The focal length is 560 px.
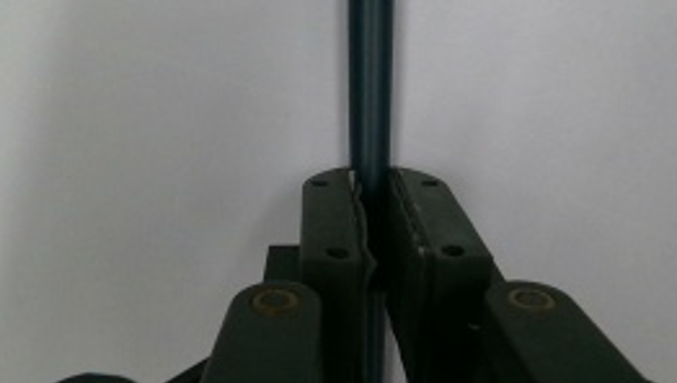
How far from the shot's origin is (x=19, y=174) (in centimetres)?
11.0

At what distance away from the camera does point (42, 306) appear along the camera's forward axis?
0.372ft

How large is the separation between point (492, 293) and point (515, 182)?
1.71 inches

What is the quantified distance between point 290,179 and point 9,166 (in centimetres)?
5.6

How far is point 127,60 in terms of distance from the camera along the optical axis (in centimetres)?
10.7

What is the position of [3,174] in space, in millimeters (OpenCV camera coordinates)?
(-66, -3, 110)

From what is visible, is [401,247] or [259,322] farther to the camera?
[401,247]

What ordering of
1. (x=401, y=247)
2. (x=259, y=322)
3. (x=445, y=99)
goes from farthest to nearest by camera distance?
(x=445, y=99), (x=401, y=247), (x=259, y=322)

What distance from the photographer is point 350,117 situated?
0.346 feet

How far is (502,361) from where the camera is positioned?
0.199ft

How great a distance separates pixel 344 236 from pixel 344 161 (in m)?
0.031

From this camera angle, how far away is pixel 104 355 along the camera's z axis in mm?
114

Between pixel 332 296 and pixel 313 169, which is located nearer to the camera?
pixel 332 296

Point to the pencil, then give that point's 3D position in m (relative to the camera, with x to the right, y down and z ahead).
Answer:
[373, 50], at (0.006, -0.025, 0.102)

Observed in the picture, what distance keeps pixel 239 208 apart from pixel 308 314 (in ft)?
0.162

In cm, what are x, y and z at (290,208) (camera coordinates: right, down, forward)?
(-0.9, 0.3, 11.0)

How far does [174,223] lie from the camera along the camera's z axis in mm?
111

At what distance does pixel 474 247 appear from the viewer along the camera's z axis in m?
0.075
